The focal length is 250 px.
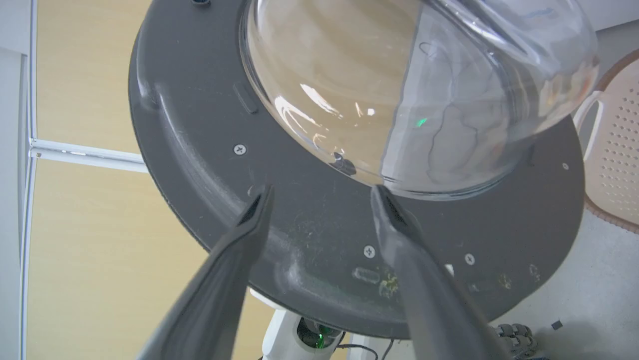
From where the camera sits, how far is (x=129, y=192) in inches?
36.63

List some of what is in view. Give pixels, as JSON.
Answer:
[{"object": "glass bowl", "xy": [399, 90]}]

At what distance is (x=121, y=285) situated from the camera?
883 millimetres

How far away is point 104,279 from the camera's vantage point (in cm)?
87.6
